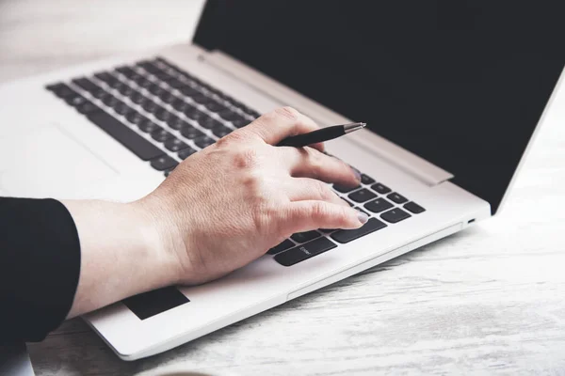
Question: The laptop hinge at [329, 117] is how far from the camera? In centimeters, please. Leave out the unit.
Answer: 83

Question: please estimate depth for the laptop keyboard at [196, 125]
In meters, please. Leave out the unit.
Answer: 0.82

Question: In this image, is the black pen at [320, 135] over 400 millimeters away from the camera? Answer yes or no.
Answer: Yes

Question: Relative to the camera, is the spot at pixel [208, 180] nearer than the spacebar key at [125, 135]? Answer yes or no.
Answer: Yes

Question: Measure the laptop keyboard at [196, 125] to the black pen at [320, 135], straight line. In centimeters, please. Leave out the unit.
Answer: 17

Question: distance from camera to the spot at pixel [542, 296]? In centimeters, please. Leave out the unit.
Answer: 66

